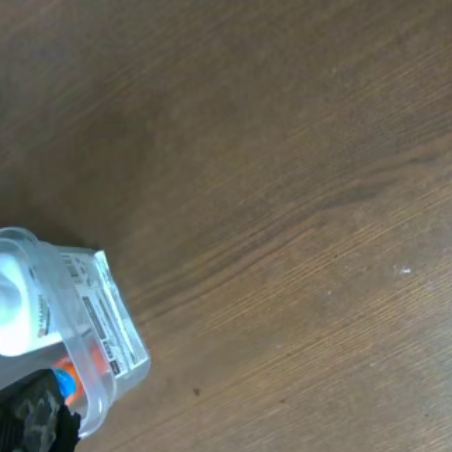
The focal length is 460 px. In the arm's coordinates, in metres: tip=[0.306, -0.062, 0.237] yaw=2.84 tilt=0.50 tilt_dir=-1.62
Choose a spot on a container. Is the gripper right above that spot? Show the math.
Container: at (97, 357)
Going straight down, the gripper lands at: (326, 295)
Gap right in the image ~ -0.139 m
Gap up in the image ~ -0.035 m
Image right, in the arm's axes = (cos(yaw), sin(yaw)) = (cos(2.84), sin(2.84)) = (-0.955, 0.297)
Image up, in the arm's axes = (-sin(yaw), cos(yaw)) = (-0.297, -0.955)
Move = gap right * image right + gap up * image up = -0.139 * (-0.955, 0.297) + (-0.035) * (-0.297, -0.955) = (0.143, -0.008) m
Goal = tip + move = (0.306, -0.062) + (0.143, -0.008) = (0.449, -0.070) m
Length of the move = sqrt(0.143**2 + (-0.008)**2) = 0.143 m
Lined up (within 0.02 m)? 0.143 >= 0.02, so no
